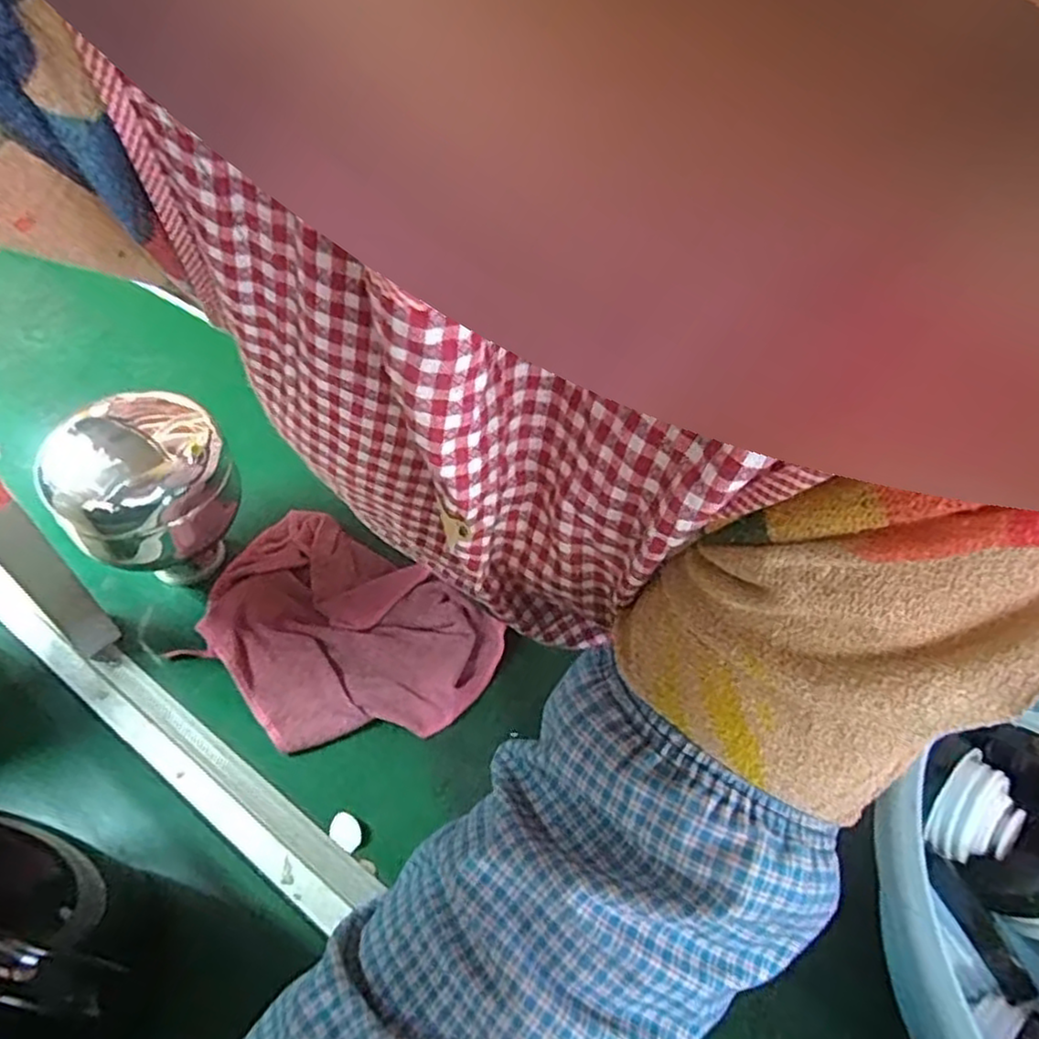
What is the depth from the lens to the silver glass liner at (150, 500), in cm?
54.7
